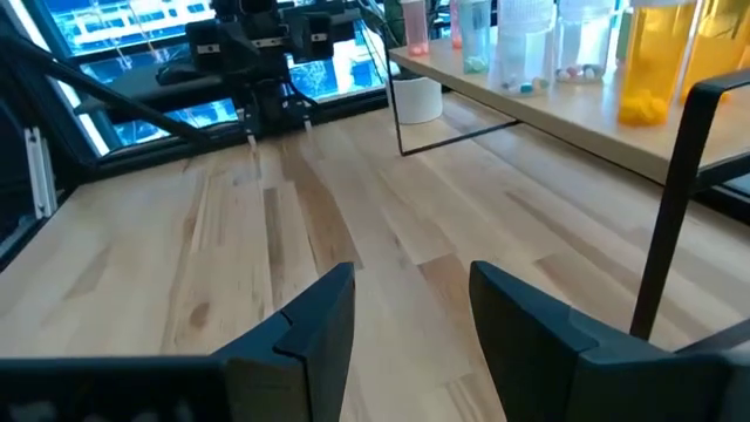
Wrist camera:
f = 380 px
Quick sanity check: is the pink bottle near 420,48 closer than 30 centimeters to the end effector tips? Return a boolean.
false
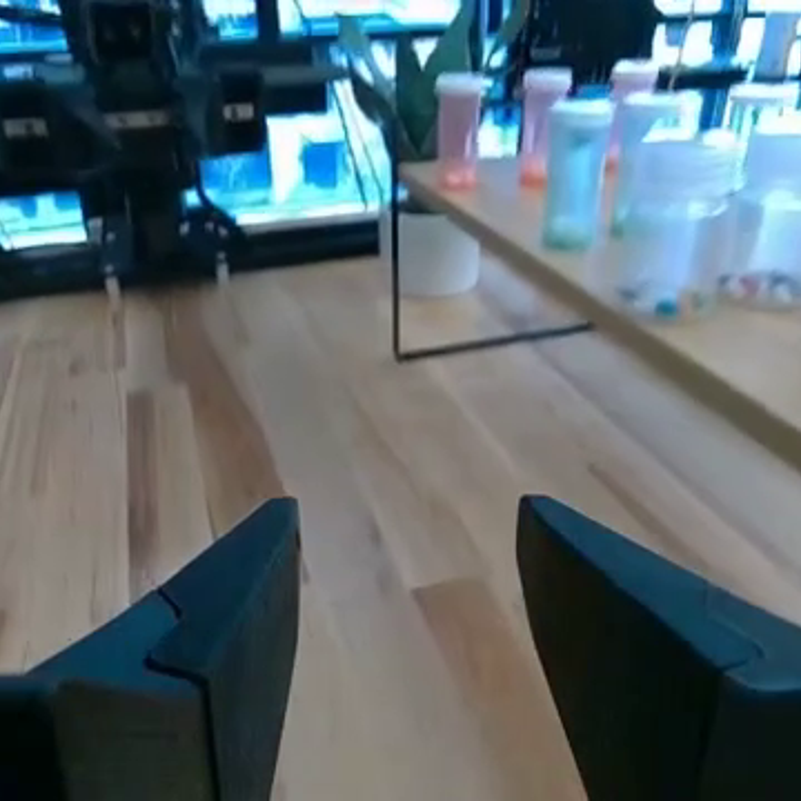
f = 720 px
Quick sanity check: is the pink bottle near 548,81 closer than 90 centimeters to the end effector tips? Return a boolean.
true
